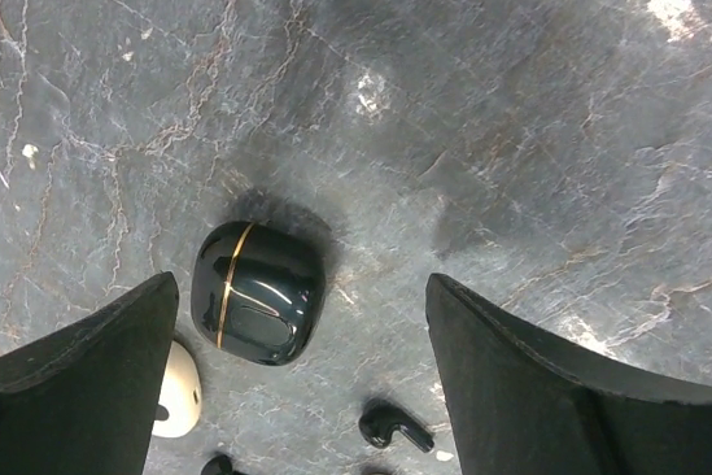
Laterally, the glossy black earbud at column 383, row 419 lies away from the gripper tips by 3.1 cm to the right.
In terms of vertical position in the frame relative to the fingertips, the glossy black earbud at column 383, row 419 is further down.
